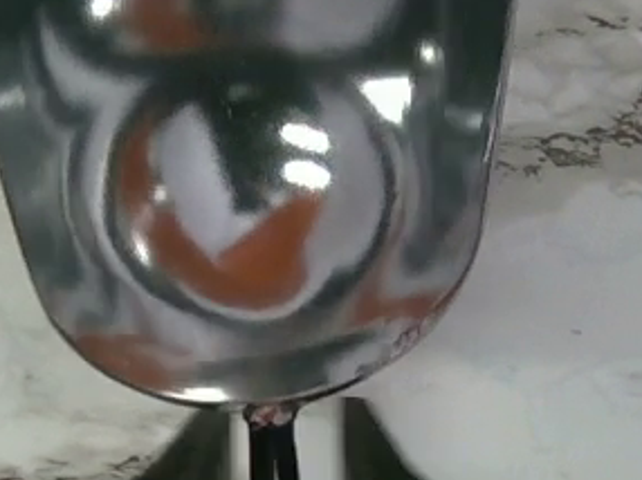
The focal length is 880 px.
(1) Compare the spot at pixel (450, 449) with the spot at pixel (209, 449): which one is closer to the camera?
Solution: spot at pixel (209, 449)
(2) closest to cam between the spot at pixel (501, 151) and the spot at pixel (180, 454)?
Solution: spot at pixel (180, 454)
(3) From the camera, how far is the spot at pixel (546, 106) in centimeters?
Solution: 14.3
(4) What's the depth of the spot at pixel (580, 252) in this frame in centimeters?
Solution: 15.5
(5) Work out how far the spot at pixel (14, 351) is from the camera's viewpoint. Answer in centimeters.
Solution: 16.1
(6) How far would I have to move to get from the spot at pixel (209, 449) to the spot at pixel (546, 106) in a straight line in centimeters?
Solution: 7.5
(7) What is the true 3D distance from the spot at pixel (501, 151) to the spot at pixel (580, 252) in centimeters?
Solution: 2.5
